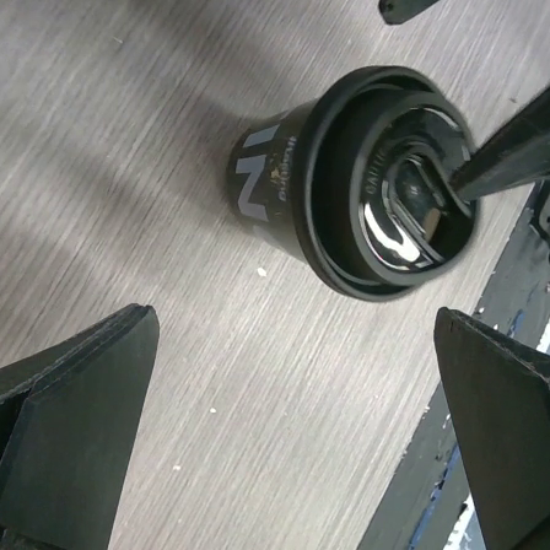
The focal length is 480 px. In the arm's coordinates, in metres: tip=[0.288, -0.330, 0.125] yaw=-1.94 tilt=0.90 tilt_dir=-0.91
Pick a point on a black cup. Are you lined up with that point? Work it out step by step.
Black cup: pixel (338, 181)
Going straight down, the gripper lands at: (175, 268)
Offset right in the picture ≈ 0.021 m
Offset up in the picture ≈ 0.042 m
Picture right, in the arm's axes = (cos(yaw), sin(yaw)) = (cos(-1.94), sin(-1.94)) = (-0.361, -0.933)
Picture up, in the arm's axes = (-sin(yaw), cos(yaw)) = (0.933, -0.361)
Move = offset right · picture right + offset up · picture up = 0.021 · (-0.361, -0.933) + 0.042 · (0.933, -0.361) = (0.032, -0.035) m
Goal = tip + move = (0.288, -0.330) + (0.032, -0.035) = (0.320, -0.365) m
Length of the move = √(0.032² + (-0.035)²) = 0.047 m
Lined up (within 0.02 m)? 0.047 ≥ 0.02, so no
